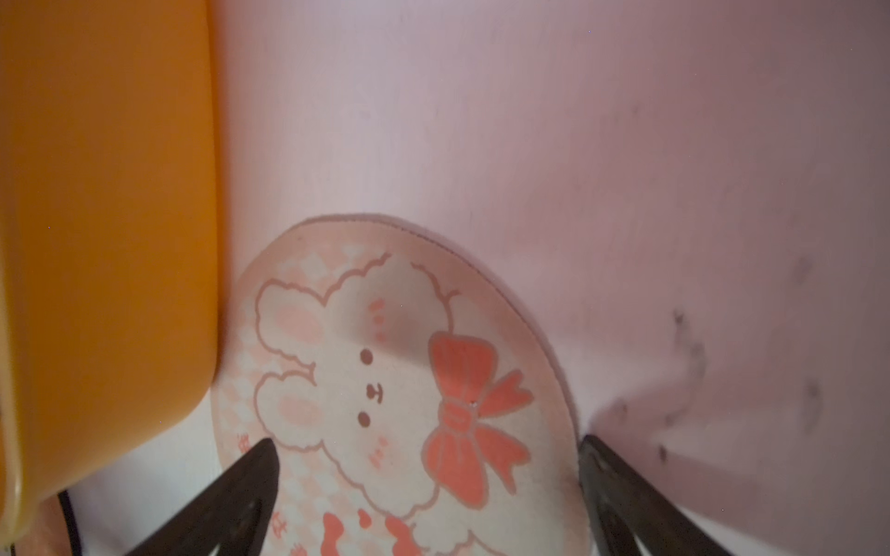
To face the coaster seen at (387, 367) head-on, the hand should translate 1.8 cm left and 0.4 cm up.
The coaster seen at (387, 367) lies ahead of the gripper tips, along the gripper axis, by 3.1 cm.
